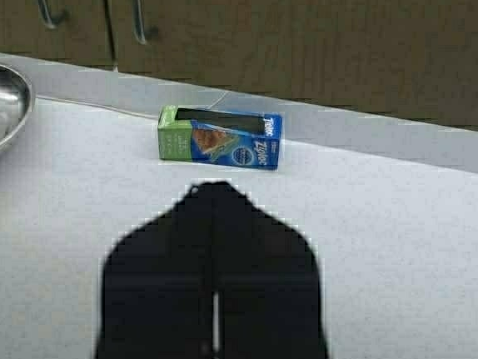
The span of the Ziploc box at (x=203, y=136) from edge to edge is 8 centimetres.
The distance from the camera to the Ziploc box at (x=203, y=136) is 74 centimetres.
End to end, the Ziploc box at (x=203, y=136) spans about 17 centimetres.
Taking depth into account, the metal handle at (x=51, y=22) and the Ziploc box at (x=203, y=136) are 37 centimetres apart.
